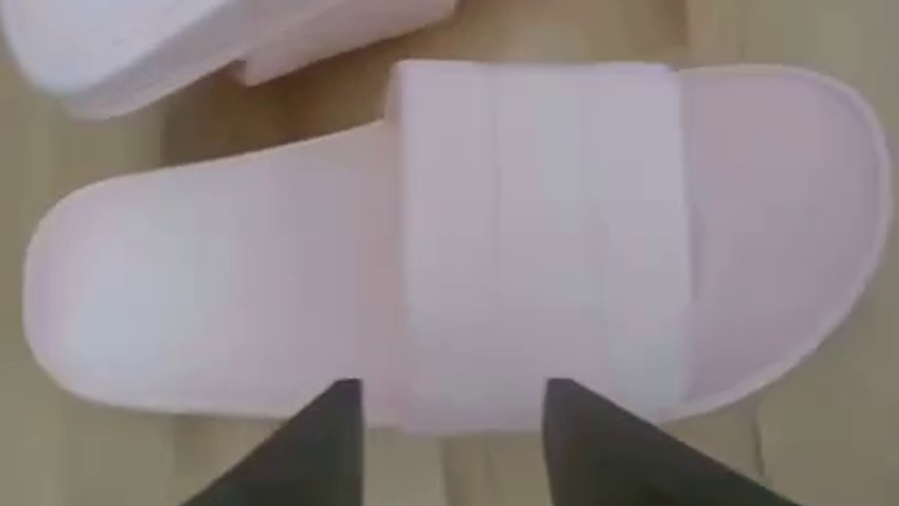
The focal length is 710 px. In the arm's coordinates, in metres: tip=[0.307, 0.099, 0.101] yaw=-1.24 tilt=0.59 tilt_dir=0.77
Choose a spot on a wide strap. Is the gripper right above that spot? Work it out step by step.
Wide strap: pixel (543, 212)
Spot straight below the gripper: (518, 401)
Error right in the image ≈ 0.007 m
Error up in the image ≈ 0.044 m
Image right, in the arm's axes = (cos(yaw), sin(yaw)) = (cos(-1.24), sin(-1.24)) = (0.325, -0.946)
Image up, in the arm's axes = (-sin(yaw), cos(yaw)) = (0.946, 0.325)
Move = error right · image right + error up · image up = 0.007 · (0.325, -0.946) + 0.044 · (0.946, 0.325) = (0.044, 0.008) m
Target = tip + move = (0.307, 0.099) + (0.044, 0.008) = (0.351, 0.107) m
Distance to move = √(0.044² + 0.008²) = 0.045 m
Lined up (within 0.02 m)? 0.045 ≥ 0.02, so no
